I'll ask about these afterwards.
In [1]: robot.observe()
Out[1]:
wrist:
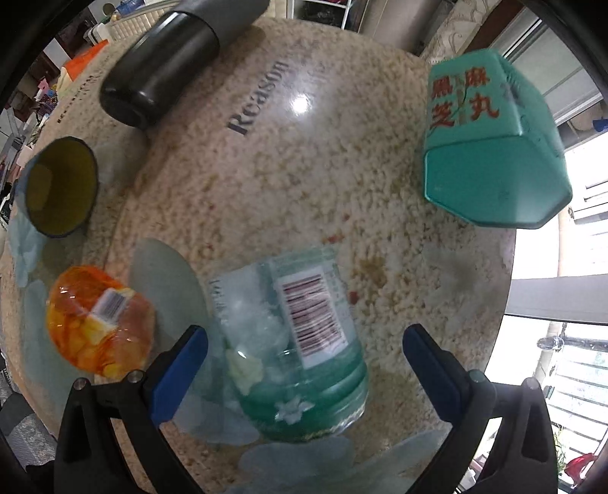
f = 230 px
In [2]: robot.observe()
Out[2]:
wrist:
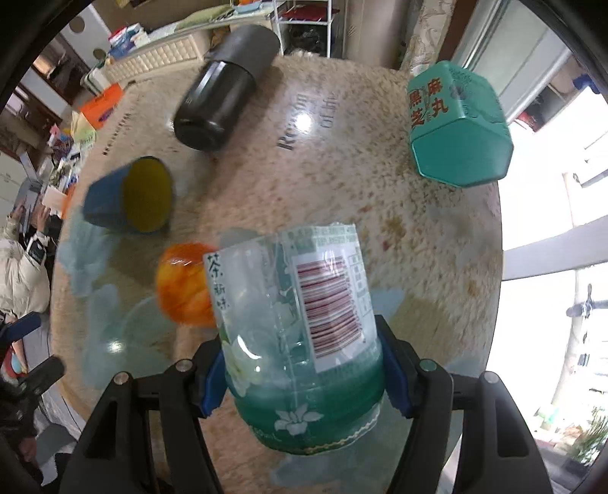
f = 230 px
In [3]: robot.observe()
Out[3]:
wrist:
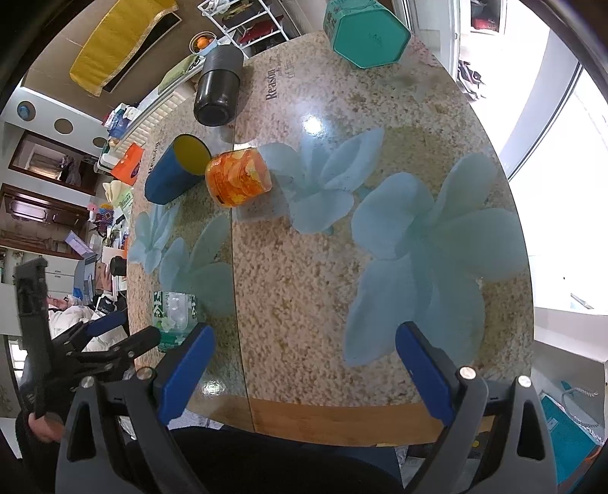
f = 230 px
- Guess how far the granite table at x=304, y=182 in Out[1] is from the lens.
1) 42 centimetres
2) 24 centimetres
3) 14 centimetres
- 3
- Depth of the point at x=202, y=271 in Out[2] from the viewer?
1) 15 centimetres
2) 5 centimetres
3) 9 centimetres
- 1
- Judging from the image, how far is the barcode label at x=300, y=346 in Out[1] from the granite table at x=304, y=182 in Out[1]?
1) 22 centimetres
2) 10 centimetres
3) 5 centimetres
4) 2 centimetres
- 2
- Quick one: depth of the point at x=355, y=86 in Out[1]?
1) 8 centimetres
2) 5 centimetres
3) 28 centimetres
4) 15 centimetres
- 4
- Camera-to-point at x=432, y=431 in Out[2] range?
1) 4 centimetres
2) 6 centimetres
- 1
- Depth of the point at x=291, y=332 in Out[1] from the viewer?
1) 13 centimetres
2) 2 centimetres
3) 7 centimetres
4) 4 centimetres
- 3
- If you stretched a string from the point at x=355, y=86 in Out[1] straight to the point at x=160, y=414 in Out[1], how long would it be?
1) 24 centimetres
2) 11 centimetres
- 1
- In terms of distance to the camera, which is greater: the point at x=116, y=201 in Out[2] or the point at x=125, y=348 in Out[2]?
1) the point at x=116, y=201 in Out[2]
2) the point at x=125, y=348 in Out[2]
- 2
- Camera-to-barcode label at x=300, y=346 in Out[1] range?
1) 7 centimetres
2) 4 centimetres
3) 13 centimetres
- 1
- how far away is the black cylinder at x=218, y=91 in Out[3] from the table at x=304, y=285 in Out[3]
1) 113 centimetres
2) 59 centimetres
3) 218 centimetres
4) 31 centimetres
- 4
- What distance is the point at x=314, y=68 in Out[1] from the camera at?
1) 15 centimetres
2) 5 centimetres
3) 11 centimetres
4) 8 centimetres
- 1
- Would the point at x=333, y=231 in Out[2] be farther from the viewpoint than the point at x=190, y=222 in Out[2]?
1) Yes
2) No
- 2
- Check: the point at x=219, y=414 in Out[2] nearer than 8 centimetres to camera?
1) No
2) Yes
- 1
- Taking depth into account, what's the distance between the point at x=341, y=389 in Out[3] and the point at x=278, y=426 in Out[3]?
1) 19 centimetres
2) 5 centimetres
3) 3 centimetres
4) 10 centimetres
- 4
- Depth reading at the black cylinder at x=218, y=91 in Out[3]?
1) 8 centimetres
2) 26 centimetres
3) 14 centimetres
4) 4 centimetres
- 2
